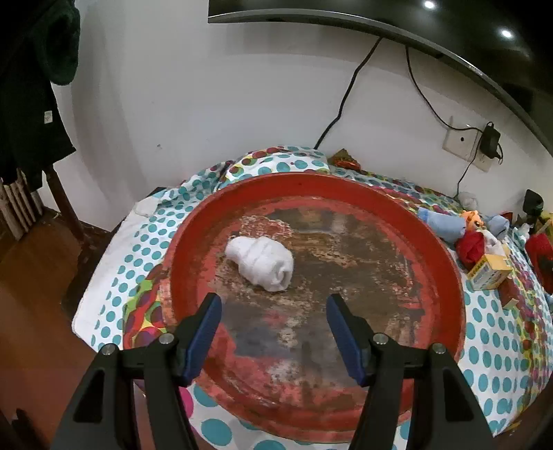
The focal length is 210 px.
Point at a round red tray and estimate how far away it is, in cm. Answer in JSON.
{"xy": [446, 277], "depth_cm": 19.4}
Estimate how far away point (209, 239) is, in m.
0.248
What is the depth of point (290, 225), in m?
0.280
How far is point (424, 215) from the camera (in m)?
0.283
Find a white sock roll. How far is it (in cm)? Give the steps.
Position in the image: (263, 261)
Edge pixels: (250, 282), (269, 238)
Size in pixels = sqrt((269 - 250)**2 + (282 - 238)**2) = 48 px
Physical size ~ 4.5 cm
Depth = focal length * physical size / size in pixels = 210 * 4.5 / 48 = 19.7 cm
